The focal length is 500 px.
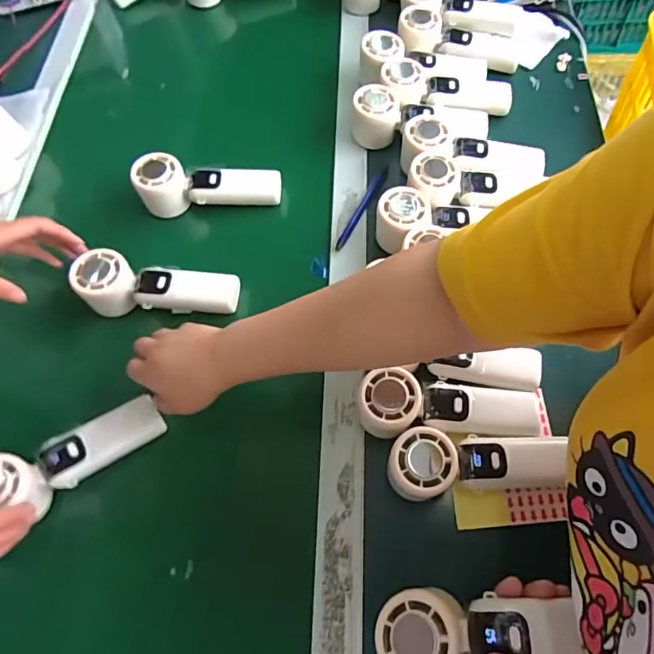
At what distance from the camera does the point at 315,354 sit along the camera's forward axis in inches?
15.11

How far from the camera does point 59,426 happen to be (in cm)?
90.7

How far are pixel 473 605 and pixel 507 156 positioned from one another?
1.506ft

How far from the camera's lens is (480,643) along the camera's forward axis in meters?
0.32

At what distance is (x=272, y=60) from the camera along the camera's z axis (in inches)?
29.66

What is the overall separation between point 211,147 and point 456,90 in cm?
34.7

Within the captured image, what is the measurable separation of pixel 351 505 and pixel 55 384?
65.9 cm

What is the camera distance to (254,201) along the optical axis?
607 mm

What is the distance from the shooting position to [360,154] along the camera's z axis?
0.62 metres

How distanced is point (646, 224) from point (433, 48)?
551 mm

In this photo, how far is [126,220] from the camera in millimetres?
631

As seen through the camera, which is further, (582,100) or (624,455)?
(582,100)

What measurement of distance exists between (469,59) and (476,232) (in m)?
0.45

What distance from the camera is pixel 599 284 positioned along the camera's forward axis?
0.23 metres

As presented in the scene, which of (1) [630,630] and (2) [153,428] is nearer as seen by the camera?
(1) [630,630]

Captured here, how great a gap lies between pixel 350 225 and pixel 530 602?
40.9 cm

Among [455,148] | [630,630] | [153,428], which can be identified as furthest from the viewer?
[455,148]

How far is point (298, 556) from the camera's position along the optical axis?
2.298 feet

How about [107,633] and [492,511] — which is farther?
[107,633]

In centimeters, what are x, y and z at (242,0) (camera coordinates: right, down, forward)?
(-13.0, -51.7, 79.9)

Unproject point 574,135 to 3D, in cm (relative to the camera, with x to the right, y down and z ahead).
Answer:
(30.9, -23.7, 58.8)

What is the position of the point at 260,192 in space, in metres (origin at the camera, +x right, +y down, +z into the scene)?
(-0.075, -0.160, 0.599)

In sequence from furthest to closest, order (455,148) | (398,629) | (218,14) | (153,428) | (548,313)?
1. (218,14)
2. (455,148)
3. (153,428)
4. (398,629)
5. (548,313)
